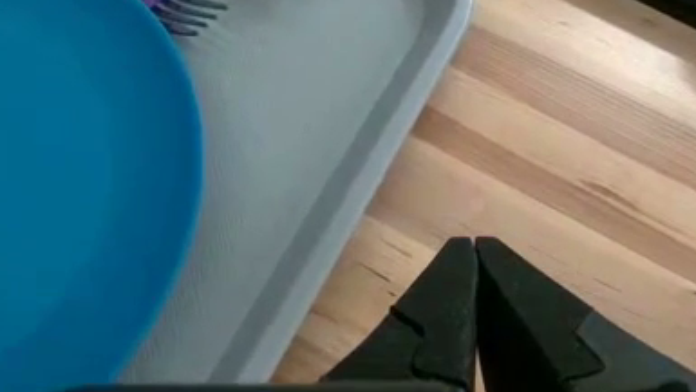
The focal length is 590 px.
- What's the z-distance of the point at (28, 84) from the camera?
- Measured from the camera, the point at (28, 84) is 268 millimeters away.
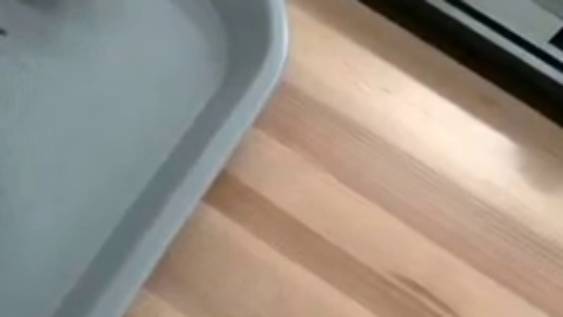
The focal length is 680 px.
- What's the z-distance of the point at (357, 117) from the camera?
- Measured from the camera, the point at (357, 117) is 314 millimeters away.
